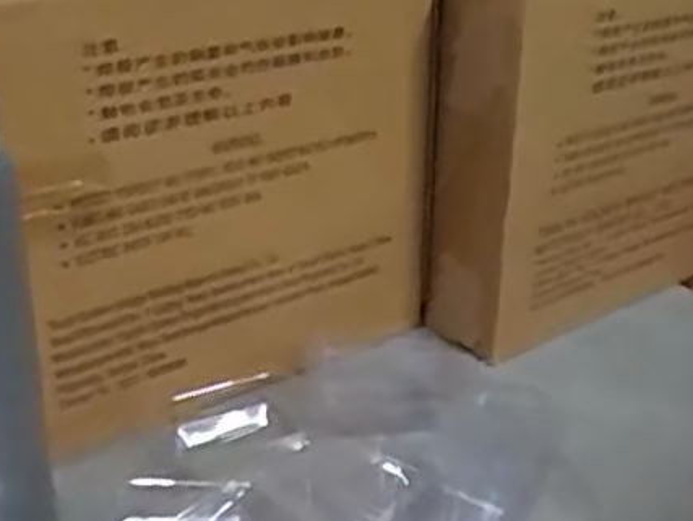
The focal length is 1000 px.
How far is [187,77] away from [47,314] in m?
0.145

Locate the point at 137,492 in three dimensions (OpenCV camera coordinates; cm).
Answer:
(-10.8, 11.9, 54.2)

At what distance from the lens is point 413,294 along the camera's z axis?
2.266 feet

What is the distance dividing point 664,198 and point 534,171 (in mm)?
148

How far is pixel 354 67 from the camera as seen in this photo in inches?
23.52

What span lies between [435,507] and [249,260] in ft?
0.635

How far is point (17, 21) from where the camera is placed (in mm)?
471

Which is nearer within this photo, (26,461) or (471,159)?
(26,461)

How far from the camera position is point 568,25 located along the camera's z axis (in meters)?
0.589

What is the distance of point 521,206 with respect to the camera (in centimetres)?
62.9

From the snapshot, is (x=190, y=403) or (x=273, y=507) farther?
(x=190, y=403)

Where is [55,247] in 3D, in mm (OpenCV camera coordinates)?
(-149, -7, 532)

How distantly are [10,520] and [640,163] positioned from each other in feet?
1.468

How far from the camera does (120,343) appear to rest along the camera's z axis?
0.582m

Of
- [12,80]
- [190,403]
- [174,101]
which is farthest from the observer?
[190,403]

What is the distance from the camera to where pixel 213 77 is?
1.783ft

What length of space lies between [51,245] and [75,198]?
27 millimetres

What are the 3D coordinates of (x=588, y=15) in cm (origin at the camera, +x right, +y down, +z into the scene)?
(14.7, -14.9, 59.5)

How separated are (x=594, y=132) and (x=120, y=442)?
349mm

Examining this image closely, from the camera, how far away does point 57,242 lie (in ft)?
1.742

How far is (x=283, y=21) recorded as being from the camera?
21.83 inches

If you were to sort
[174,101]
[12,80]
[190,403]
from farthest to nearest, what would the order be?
[190,403] > [174,101] > [12,80]
